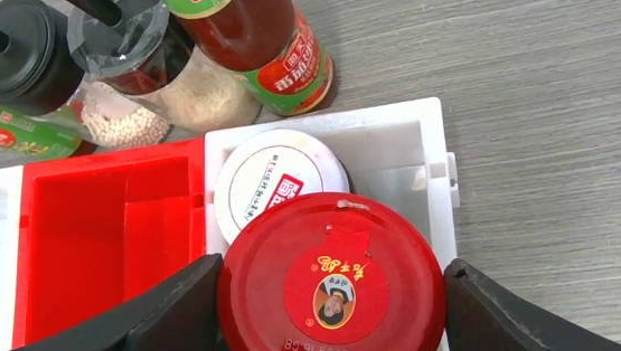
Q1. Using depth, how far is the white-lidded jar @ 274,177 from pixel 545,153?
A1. They're about 162 mm apart.

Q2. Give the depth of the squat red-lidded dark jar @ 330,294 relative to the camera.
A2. It's roughly 132 mm from the lens.

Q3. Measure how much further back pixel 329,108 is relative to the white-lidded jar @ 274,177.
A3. Around 108 mm, I think.

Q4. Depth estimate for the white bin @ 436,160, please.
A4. 216 mm, roughly.

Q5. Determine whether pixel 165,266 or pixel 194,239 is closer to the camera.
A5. Pixel 194,239, by the look of it.

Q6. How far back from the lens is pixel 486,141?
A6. 286 mm, roughly.

